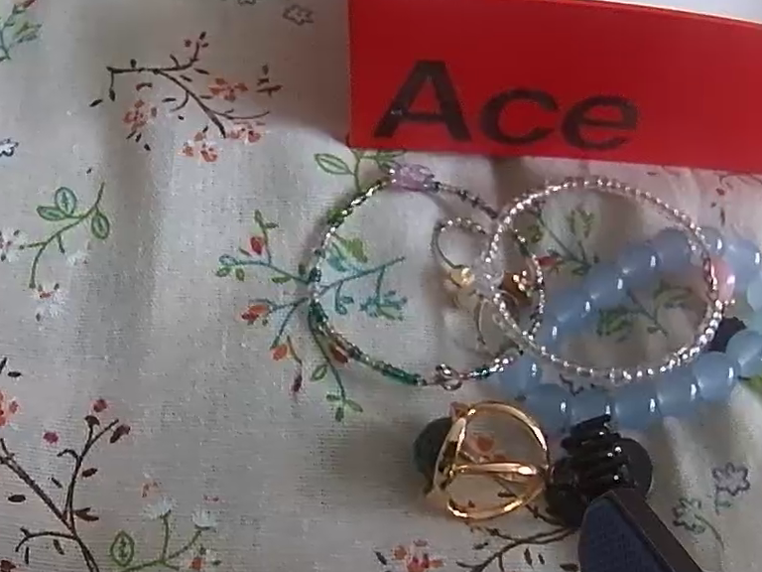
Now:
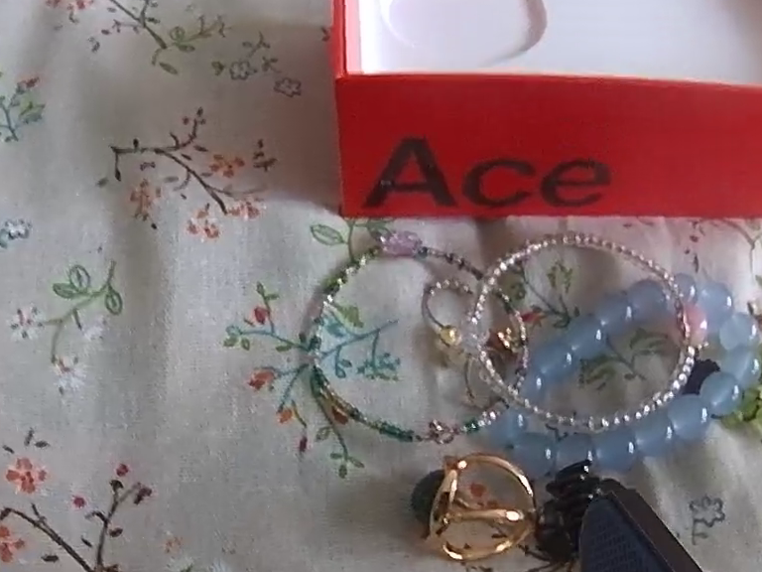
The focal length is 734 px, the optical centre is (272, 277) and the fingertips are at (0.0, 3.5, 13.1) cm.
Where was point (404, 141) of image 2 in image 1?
[419, 63]
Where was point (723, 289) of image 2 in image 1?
[751, 246]
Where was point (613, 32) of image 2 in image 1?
out of view
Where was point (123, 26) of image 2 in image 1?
out of view
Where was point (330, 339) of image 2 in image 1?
[332, 273]
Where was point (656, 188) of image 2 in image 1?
[682, 136]
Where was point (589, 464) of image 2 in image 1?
[608, 419]
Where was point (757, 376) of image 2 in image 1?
out of view
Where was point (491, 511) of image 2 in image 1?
[501, 465]
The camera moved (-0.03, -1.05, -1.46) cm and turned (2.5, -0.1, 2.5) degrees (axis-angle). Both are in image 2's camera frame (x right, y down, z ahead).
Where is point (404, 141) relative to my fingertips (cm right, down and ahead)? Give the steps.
In image 1: (419, 63)
Lens distortion: too large to triangulate
Estimated depth ≈ 18.7 cm
Right of the camera = (x - centre x) · depth / focal length = (404 - 272) · 18.7 / 734 = 3.4 cm
Down from the camera = (y - centre y) · depth / focal length = (141 - 277) · 18.7 / 734 = -3.5 cm
From the fingertips = (right, down, depth) - fingertips = (3.4, -3.5, 18.7) - (0.0, 3.5, 13.1) = (3.4, -7.0, 5.6) cm
Is that point where the fingertips would close? no
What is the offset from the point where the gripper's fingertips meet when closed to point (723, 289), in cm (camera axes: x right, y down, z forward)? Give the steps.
In image 1: (751, 246)
Lens distortion: too large to triangulate
Estimated depth ≈ 18.3 cm
Right of the camera ≈ 13.0 cm
Down from the camera ≈ 0.3 cm
From the fingertips = (right, down, depth) - fingertips = (13.0, 0.3, 18.3) - (0.0, 3.5, 13.1) = (13.0, -3.2, 5.2) cm
Is that point where the fingertips would close? no
